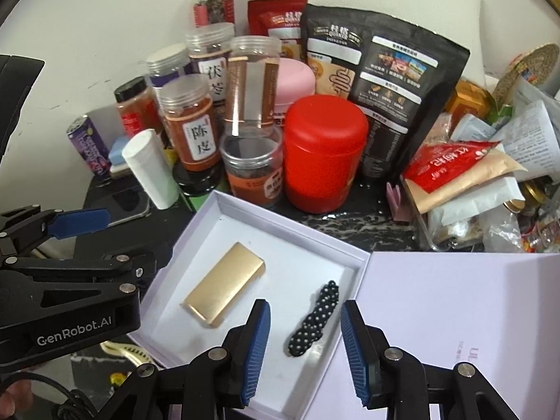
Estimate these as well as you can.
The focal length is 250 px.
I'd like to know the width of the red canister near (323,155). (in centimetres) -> 9.5 centimetres
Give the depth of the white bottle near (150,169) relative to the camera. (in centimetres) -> 28.6 centimetres
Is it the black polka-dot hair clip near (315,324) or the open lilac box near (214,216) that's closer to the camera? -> the black polka-dot hair clip
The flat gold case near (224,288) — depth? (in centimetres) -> 27.2 centimetres
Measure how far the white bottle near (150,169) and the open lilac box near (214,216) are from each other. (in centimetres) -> 11.9 centimetres
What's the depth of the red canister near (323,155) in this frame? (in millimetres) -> 265 millimetres
